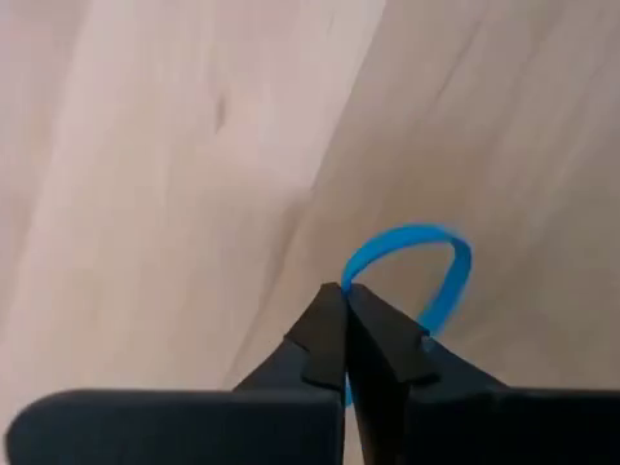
Can you tell how far point x=323, y=106 is from the camera?
1) 129 millimeters 2) 74 millimeters

1

Can you tell how far point x=425, y=280 is from the camera?
1) 211 millimeters 2) 83 millimeters 3) 133 millimeters

3

Can you tell how far point x=429, y=248 is from the camera?
1) 131 millimeters 2) 71 millimeters

1

Can you tell how far point x=96, y=149 is from the camera?
1) 42 millimeters 2) 77 millimeters 3) 142 millimeters 4) 261 millimeters

3

Can you tell how far point x=32, y=318 is from the camera?
1) 330 millimeters 2) 156 millimeters

2

Can you tell how far point x=185, y=25 is from the camera?
1) 131 millimeters 2) 400 millimeters 3) 229 millimeters

1

What distance separates point x=13, y=333 from the camera?
1) 72 millimeters 2) 159 millimeters 3) 236 millimeters 4) 107 millimeters

2

Please estimate how far point x=185, y=25 lies from point x=32, y=318.
1) 283 millimeters 2) 185 millimeters 3) 79 millimeters 4) 121 millimeters

4

